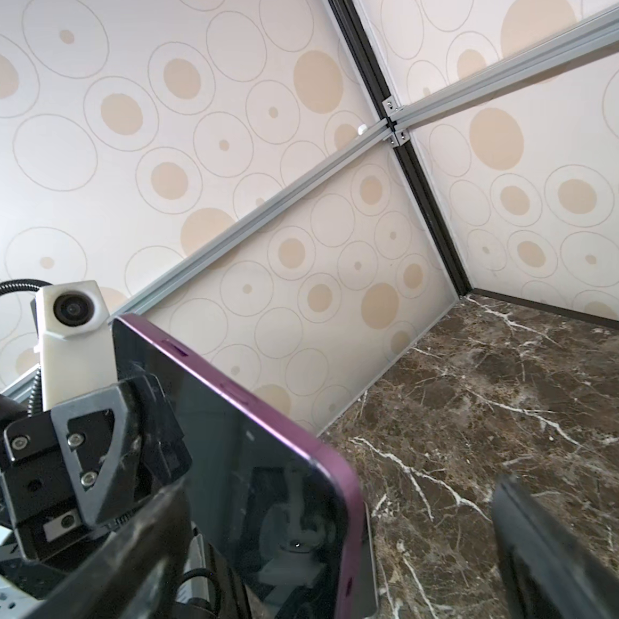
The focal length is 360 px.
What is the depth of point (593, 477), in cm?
44.5
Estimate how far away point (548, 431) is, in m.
0.52
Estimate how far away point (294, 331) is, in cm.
76.9
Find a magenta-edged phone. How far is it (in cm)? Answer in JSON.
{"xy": [273, 489], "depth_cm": 10.8}
